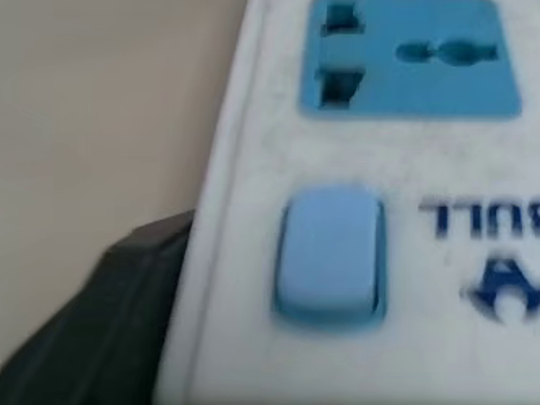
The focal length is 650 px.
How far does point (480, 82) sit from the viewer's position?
90mm

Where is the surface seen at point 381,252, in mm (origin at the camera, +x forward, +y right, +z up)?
(71, 13, -6)

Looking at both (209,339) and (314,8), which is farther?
(314,8)

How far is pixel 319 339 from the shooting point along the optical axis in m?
0.066

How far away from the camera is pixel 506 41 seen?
9.6cm

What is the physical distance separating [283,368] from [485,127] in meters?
0.043

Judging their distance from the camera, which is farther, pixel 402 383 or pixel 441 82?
pixel 441 82

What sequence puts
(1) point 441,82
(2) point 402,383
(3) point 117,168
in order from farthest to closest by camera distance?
1. (3) point 117,168
2. (1) point 441,82
3. (2) point 402,383

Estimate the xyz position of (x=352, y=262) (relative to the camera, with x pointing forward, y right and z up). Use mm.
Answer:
(69, 9, -7)

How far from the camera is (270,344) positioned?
0.219 feet

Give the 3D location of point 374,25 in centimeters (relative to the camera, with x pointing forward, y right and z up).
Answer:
(10.2, 1.7, 2.9)

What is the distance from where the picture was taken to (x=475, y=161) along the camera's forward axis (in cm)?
8.0

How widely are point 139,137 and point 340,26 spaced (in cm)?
4.8

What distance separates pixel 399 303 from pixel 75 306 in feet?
0.113

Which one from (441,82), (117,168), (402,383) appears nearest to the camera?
(402,383)

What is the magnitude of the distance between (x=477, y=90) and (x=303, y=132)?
26 mm

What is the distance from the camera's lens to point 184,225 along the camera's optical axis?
8.6cm

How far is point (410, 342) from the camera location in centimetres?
6.5

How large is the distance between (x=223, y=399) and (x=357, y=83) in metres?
0.053

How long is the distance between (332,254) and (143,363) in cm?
2.3

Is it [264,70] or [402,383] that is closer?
[402,383]

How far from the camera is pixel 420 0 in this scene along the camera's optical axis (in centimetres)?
10.5

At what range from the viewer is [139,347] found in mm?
69
